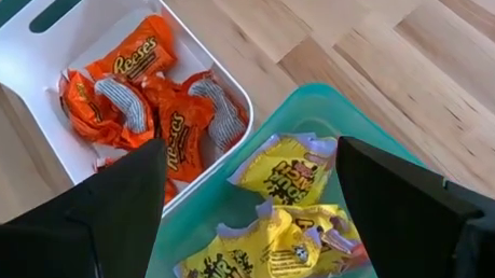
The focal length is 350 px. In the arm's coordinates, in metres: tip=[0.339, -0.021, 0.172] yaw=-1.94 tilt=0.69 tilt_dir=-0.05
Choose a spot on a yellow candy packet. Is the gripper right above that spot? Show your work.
Yellow candy packet: at (285, 171)
Going straight down, the gripper lands at: (291, 176)
Error right in the image ≈ -0.003 m
Error up in the image ≈ 0.003 m
Image right, in the arm's axes = (cos(yaw), sin(yaw)) = (cos(-1.94), sin(-1.94)) = (-0.361, -0.933)
Image up, in the arm's axes = (-sin(yaw), cos(yaw)) = (0.933, -0.361)
Move = error right × image right + error up × image up = -0.003 × (-0.361, -0.933) + 0.003 × (0.933, -0.361) = (0.004, 0.002) m
Goal = tip + move = (0.339, -0.021) + (0.004, 0.002) = (0.343, -0.019) m
Length of the move = √(0.004² + 0.002²) = 0.004 m
Lined up (within 0.02 m)? 0.004 < 0.02, so yes
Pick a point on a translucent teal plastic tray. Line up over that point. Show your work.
Translucent teal plastic tray: at (316, 111)
Going straight down, the gripper lands at: (291, 176)
Error right in the image ≈ 0.020 m
Error up in the image ≈ 0.048 m
Image right, in the arm's axes = (cos(yaw), sin(yaw)) = (cos(-1.94), sin(-1.94)) = (-0.361, -0.933)
Image up, in the arm's axes = (-sin(yaw), cos(yaw)) = (0.933, -0.361)
Move = error right × image right + error up × image up = 0.020 × (-0.361, -0.933) + 0.048 × (0.933, -0.361) = (0.038, -0.036) m
Goal = tip + move = (0.339, -0.021) + (0.038, -0.036) = (0.377, -0.057) m
Length of the move = √(0.038² + (-0.036)²) = 0.052 m
Lined up before the move (within 0.02 m)? 0.052 ≥ 0.02, so no
